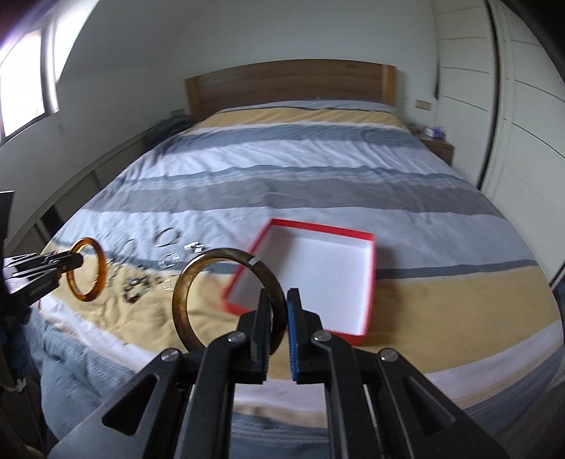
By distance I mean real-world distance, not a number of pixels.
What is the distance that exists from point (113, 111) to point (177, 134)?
72.3 cm

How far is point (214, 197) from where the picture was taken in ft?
1.921

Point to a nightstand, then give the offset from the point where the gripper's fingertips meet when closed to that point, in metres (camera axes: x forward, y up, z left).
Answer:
(438, 144), offset (1.161, 0.789, -1.288)

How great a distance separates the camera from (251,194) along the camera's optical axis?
22.51 inches

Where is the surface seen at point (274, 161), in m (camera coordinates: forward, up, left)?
(0.744, 0.272, 0.017)

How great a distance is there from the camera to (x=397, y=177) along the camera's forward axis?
1.966ft

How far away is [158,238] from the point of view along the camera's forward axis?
472 millimetres

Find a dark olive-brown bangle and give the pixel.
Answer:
[184, 282]

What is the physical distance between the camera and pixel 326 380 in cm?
6.2

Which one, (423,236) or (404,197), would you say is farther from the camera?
(404,197)

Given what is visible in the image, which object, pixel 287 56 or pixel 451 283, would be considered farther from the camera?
pixel 287 56

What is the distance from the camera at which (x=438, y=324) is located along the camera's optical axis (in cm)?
25.1

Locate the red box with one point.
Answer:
(367,282)

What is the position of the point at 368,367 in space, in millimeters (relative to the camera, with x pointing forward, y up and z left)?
(61, -45, -31)

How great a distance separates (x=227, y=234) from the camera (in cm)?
45.2

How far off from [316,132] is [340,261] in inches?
34.51

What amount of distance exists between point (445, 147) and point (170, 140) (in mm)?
2095

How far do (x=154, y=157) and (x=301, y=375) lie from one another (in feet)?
4.218

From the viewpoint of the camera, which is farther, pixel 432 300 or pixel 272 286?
pixel 432 300

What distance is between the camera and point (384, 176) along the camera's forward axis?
60.8 centimetres
